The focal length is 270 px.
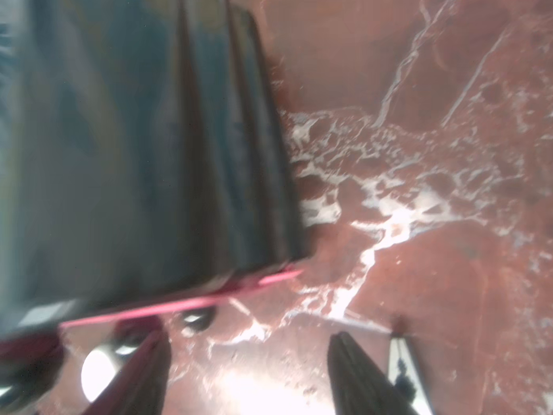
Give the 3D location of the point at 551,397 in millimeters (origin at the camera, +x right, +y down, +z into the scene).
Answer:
(148, 96, 170)

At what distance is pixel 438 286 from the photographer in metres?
0.191

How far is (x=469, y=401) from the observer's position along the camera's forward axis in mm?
181

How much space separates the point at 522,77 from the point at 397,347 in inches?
6.98

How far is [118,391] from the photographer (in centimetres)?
6.5

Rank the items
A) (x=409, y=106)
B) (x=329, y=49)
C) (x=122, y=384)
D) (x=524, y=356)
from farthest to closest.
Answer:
(x=329, y=49), (x=409, y=106), (x=524, y=356), (x=122, y=384)

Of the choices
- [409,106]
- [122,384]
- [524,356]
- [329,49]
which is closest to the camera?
[122,384]

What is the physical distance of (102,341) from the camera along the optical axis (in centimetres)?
29.3

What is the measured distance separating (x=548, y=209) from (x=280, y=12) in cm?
24.6

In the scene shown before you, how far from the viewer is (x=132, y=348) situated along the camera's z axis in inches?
10.26

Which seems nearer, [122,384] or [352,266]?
[122,384]

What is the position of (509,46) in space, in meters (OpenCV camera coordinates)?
(0.151, -0.099, 0.188)

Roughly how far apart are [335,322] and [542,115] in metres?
0.179

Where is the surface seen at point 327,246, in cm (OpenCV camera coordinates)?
(3.8, 2.7, 21.7)

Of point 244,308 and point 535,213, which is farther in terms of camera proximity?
point 244,308

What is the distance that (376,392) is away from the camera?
71 mm

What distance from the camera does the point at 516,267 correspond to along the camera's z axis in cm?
17.9

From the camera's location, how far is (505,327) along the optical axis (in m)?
0.178

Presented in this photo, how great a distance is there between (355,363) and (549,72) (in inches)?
8.36

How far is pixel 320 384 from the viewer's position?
20.9 centimetres

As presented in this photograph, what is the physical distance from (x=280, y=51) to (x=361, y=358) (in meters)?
0.242

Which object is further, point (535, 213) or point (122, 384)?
point (535, 213)
